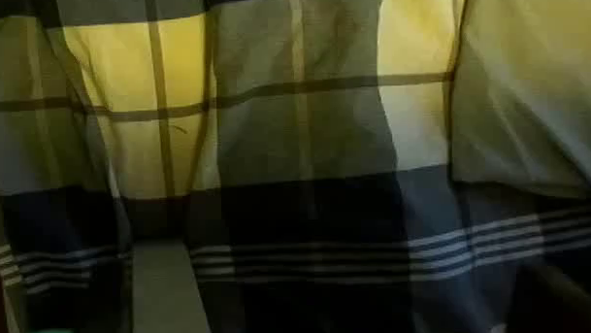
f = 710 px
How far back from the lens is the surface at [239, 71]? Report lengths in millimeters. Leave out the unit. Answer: 593
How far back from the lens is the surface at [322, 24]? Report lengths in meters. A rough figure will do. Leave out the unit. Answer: 0.60
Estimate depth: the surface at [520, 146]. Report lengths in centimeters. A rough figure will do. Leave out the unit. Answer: 66
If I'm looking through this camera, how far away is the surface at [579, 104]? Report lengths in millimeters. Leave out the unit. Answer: 665
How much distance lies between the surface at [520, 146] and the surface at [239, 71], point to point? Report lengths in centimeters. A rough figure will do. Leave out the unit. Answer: 25
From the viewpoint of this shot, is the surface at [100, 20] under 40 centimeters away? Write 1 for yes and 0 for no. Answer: 0
